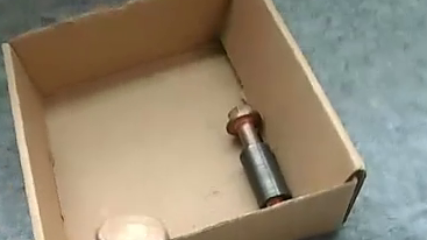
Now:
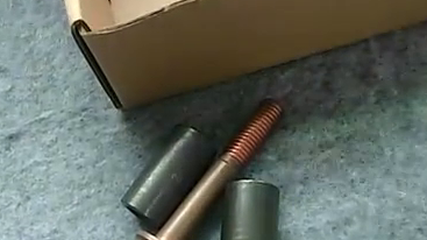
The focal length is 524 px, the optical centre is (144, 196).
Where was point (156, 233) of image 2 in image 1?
out of view
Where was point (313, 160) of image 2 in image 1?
out of view
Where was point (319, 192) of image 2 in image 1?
out of view
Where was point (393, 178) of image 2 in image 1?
out of view
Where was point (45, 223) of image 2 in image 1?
out of view
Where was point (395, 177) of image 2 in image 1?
out of view
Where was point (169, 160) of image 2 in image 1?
out of view
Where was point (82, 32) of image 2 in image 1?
out of view
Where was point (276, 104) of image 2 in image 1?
out of view
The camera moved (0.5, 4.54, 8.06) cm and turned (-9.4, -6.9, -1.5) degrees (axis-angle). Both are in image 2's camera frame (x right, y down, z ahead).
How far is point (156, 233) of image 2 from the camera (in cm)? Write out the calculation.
Match in image 1: out of view, so can't triangulate
Estimated depth: about 17.9 cm
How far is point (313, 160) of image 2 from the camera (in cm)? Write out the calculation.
Match in image 1: out of view, so can't triangulate
Estimated depth: about 17.9 cm
